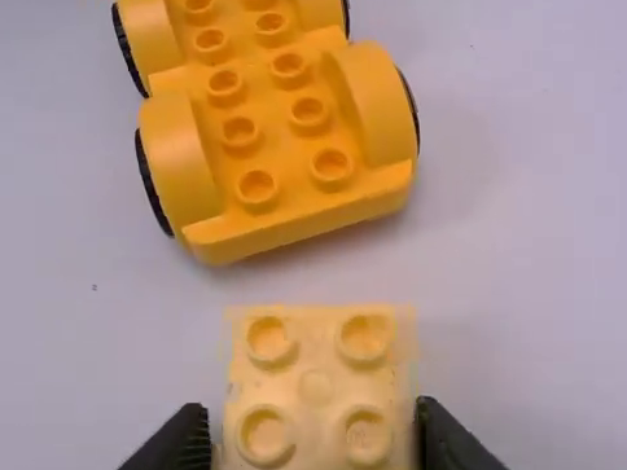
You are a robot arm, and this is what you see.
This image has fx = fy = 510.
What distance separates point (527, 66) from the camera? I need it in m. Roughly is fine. 0.15 m
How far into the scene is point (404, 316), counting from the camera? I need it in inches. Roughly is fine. 4 in
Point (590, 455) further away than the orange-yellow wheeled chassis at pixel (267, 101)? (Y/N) N
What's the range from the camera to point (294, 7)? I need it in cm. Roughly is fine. 13 cm
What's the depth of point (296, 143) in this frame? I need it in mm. 113 mm
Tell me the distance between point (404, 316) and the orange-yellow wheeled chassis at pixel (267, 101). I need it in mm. 59 mm
